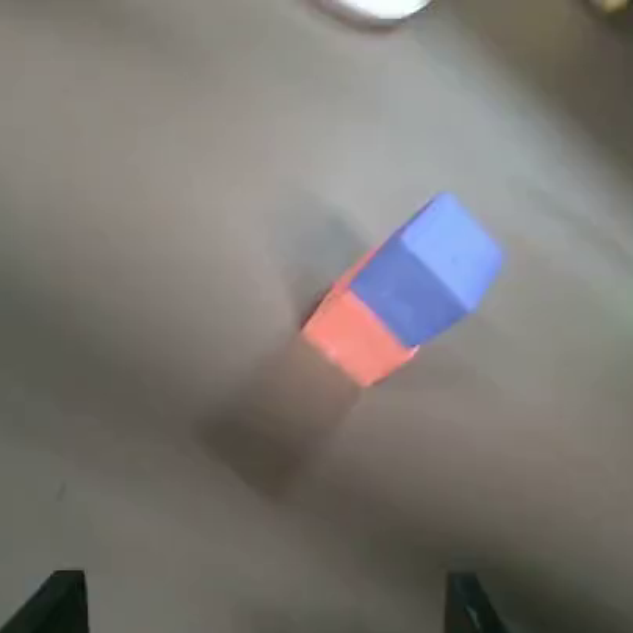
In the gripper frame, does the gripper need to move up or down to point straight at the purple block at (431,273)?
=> up
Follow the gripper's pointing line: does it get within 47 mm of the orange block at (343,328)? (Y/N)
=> N
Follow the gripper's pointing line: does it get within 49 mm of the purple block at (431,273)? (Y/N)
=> N
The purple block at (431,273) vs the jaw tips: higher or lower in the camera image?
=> higher
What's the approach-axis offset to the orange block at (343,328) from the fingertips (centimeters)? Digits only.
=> 27
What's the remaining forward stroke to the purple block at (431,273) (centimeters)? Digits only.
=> 20
